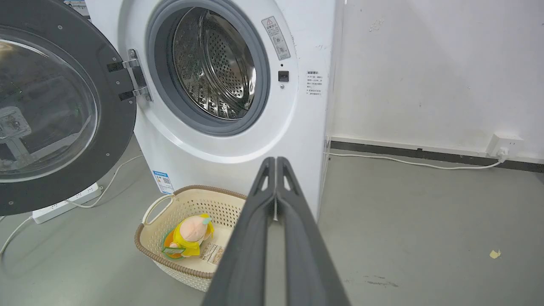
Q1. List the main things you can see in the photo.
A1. There is a washing machine with its door open, a basket with a colorful soft item in it, white cables, a wall outlet and a gray gripper.

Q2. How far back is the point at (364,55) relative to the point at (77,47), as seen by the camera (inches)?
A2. 15.2

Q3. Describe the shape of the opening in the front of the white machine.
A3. The opening is round.

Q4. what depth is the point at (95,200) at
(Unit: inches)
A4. 33.6

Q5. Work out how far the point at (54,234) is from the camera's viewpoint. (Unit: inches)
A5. 28.0

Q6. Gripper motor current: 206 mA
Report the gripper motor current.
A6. The gripper motor current is 206 mA.

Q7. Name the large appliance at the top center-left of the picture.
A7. It is a white front-loading washing machine.

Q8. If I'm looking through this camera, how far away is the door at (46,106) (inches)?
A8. 16.9

